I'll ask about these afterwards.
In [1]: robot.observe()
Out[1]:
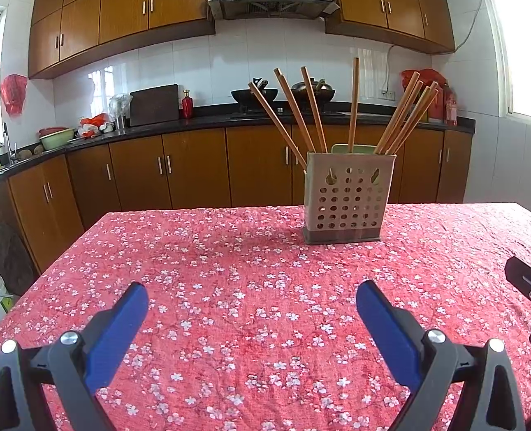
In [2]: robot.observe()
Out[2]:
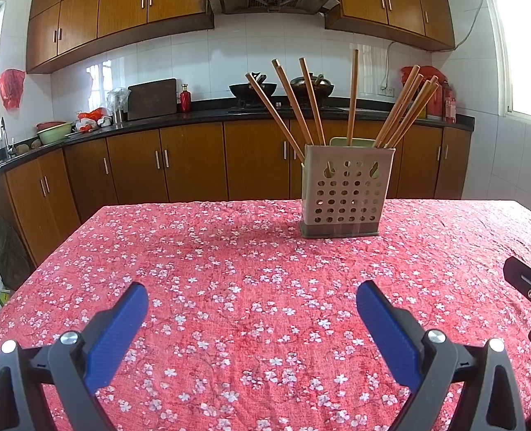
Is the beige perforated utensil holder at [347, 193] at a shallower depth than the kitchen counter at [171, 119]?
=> yes
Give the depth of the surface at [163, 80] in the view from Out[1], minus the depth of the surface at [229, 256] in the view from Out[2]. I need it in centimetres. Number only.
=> 136.4
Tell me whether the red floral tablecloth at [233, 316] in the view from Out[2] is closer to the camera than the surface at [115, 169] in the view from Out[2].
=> yes
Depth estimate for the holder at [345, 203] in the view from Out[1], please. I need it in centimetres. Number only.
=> 36.3
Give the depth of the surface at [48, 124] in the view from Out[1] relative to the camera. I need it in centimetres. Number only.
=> 158.5
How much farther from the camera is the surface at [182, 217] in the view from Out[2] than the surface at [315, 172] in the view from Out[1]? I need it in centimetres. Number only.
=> 11.3
